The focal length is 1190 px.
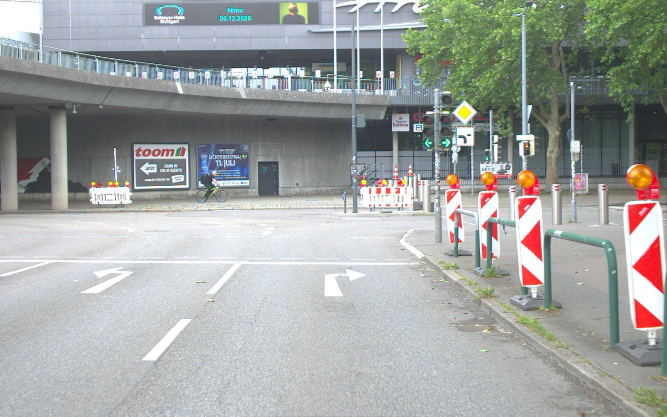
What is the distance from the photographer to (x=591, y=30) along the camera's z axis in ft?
208

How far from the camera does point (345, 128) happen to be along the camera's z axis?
77310 mm

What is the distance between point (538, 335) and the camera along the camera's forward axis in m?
11.4

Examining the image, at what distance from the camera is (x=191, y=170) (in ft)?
231

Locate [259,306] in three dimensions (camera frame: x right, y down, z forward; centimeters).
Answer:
(-88, 125, 1460)

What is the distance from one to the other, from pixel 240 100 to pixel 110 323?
2168 inches

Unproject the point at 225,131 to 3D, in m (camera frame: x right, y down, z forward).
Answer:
(-6.39, -4.37, 71.99)

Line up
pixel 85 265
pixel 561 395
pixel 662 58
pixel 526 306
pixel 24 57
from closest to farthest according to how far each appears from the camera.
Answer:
pixel 561 395, pixel 526 306, pixel 85 265, pixel 24 57, pixel 662 58

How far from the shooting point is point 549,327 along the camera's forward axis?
11613mm

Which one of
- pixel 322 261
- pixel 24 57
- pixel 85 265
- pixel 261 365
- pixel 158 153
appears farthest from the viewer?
pixel 158 153

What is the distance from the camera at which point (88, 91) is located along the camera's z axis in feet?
189

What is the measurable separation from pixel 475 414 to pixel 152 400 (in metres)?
2.26

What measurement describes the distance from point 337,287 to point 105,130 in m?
52.8

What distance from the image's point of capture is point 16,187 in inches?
2341

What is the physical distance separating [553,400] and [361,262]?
14.5 m

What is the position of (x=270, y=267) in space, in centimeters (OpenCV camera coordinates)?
(-108, 111, 2118)

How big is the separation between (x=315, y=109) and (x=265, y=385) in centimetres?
6227

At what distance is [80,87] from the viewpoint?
187ft

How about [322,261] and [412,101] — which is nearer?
[322,261]

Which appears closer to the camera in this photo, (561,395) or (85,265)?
(561,395)

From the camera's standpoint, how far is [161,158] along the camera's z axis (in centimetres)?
6923

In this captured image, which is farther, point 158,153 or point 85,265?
point 158,153

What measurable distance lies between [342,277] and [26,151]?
43.6 meters
